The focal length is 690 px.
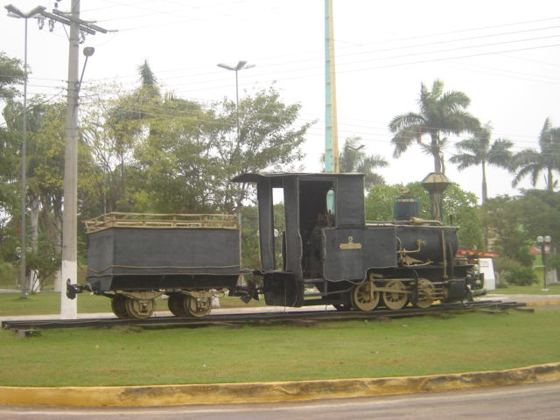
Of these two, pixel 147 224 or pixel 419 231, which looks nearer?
pixel 147 224

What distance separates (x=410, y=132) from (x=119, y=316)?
37.1 metres

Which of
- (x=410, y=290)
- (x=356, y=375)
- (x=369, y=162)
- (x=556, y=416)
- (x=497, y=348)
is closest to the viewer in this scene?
(x=556, y=416)

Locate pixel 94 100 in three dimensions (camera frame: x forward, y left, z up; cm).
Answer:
(2933, 788, 465)

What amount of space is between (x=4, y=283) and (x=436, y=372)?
6129 cm

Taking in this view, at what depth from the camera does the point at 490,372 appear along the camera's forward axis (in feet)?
25.5

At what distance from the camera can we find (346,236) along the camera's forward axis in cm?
1466

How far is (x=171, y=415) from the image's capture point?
20.7 feet

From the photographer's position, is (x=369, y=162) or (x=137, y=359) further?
(x=369, y=162)

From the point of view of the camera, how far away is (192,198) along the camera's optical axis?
943 inches

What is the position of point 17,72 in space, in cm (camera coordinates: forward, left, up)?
(2823, 1069, 562)

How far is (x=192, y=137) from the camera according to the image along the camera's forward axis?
25.9 meters

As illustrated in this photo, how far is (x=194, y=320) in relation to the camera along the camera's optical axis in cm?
1326

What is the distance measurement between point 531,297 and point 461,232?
13333mm

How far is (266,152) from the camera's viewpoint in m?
24.9

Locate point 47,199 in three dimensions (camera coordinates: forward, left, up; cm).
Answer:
(4525, 1519, 72)

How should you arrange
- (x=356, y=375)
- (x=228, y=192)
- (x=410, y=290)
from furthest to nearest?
1. (x=228, y=192)
2. (x=410, y=290)
3. (x=356, y=375)

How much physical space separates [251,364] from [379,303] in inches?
305

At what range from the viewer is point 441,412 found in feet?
20.7

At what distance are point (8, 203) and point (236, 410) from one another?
19425 mm

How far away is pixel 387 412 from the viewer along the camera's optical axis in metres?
6.36

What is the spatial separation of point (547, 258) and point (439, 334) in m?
39.8

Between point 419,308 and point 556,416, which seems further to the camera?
point 419,308
